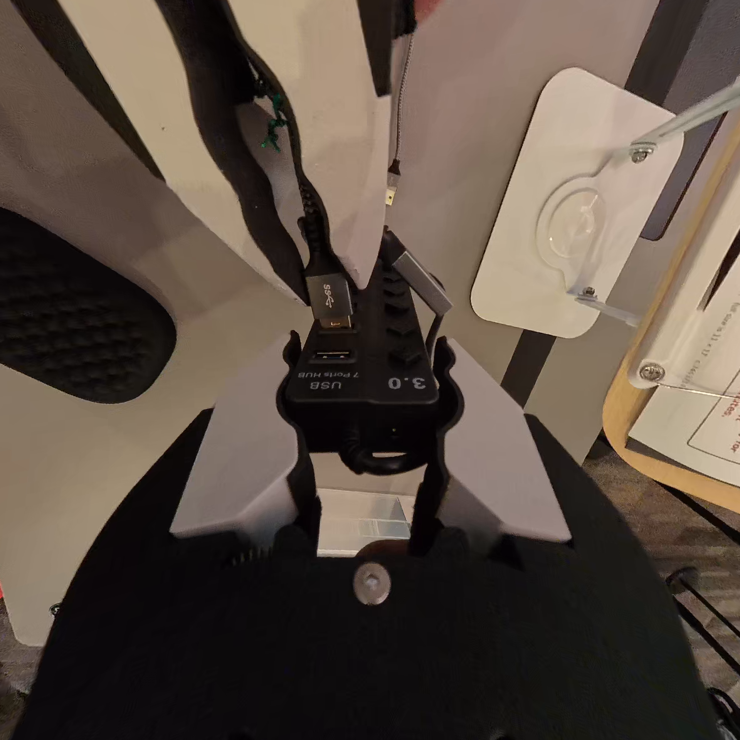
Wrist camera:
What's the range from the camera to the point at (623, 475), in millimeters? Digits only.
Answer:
1611
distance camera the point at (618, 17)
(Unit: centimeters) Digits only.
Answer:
26.4
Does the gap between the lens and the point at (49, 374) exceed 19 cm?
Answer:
Yes.
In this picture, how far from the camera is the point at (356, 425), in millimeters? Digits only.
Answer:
91
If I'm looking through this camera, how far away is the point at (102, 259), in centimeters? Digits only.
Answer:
27.5
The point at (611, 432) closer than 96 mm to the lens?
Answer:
No.
